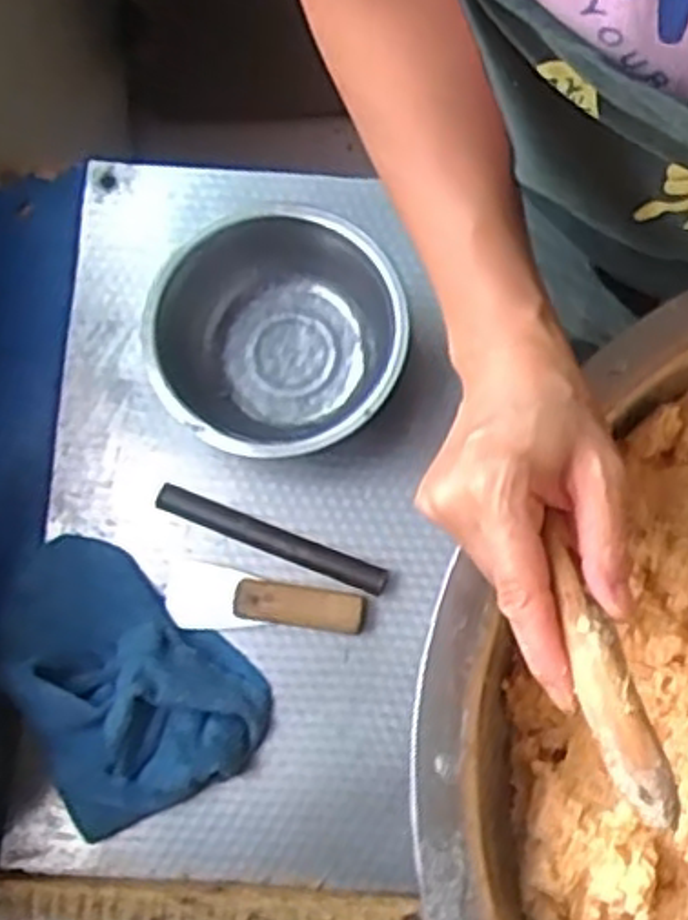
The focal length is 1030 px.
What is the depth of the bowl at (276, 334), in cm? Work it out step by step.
Endpoints: (144, 334), (410, 334)
Real size ≈ 20.2 cm
Size in pixels = 410 - 144 = 266 px
Depth = focal length · real size / size in pixels = 1030 · 20.2 / 266 = 78.2 cm
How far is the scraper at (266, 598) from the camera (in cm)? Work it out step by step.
Endpoints: (164, 590), (364, 627)
Real size ≈ 15.1 cm
Size in pixels = √((364 - 164)² + (627 - 590)²) = 203 px
Depth = focal length · real size / size in pixels = 1030 · 15.1 / 203 = 76.6 cm
